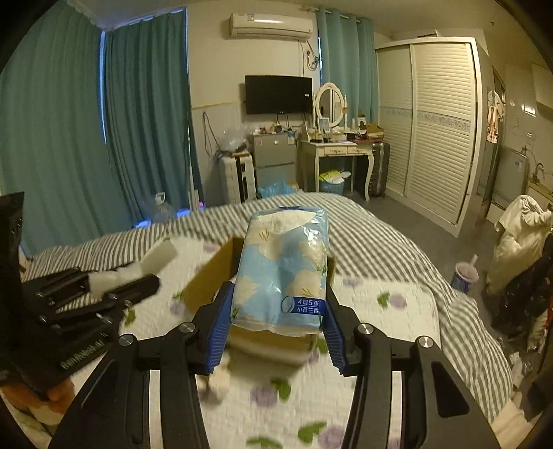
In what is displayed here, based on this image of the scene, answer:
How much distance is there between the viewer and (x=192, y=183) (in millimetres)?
2068

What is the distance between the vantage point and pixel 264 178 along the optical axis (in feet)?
6.395

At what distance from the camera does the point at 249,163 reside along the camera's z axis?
180.7 cm

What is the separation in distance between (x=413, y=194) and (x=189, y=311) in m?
2.569

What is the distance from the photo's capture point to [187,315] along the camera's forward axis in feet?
1.267

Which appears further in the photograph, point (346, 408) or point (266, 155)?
point (266, 155)

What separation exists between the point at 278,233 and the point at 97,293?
15.7 cm

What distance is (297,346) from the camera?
265 millimetres

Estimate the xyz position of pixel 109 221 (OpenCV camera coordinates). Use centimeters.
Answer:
(-149.5, -9.3, 148.4)

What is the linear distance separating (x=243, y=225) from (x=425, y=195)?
7.286 ft

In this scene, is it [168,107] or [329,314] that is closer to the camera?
[329,314]

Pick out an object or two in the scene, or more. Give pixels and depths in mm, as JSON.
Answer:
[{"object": "wardrobe", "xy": [436, 128], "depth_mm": 1521}, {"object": "blue flowered tissue pack", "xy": [282, 273], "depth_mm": 108}, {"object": "bed stand teal curtains", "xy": [145, 138], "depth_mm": 1722}, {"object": "dressing table", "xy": [335, 149], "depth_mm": 1972}]

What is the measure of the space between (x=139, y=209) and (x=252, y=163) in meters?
1.385

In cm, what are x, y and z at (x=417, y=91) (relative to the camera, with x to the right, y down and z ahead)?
(153.5, -152.2, 154.7)

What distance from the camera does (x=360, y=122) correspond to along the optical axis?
7.270ft

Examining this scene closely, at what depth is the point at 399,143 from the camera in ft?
6.903

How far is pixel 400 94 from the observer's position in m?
1.809

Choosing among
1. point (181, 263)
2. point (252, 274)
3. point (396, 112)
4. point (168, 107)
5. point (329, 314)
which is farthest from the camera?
point (396, 112)
